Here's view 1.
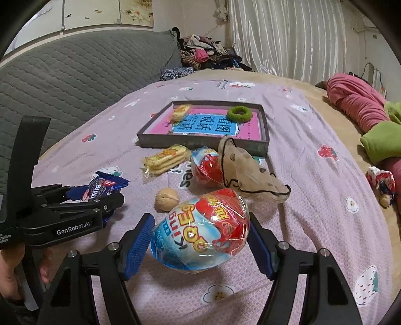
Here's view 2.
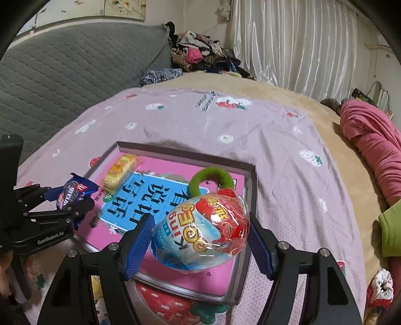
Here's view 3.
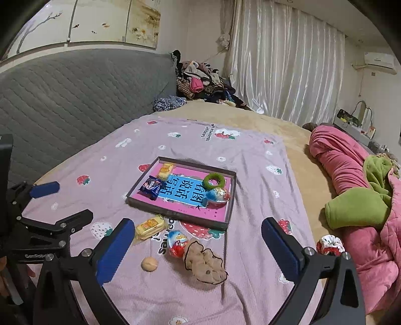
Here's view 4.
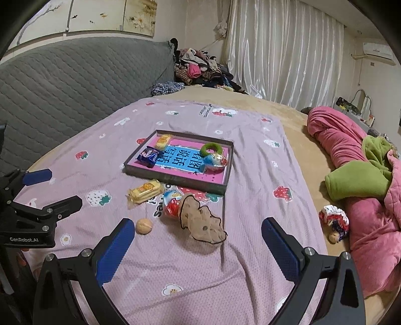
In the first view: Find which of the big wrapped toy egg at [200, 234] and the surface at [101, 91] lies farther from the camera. the surface at [101, 91]
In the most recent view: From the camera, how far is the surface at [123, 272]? 20.9cm
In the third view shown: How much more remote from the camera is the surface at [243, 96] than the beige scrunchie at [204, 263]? 194.2cm
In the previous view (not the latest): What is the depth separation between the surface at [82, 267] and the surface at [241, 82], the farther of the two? 204.2cm
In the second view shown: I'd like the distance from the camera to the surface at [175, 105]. 50.6cm
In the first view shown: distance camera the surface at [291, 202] 19.3cm
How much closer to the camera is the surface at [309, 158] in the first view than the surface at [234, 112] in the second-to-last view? 108.5cm
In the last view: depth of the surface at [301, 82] 185.4cm
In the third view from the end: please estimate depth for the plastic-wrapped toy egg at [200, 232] 8.1cm
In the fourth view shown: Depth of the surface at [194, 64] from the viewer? 157.0cm
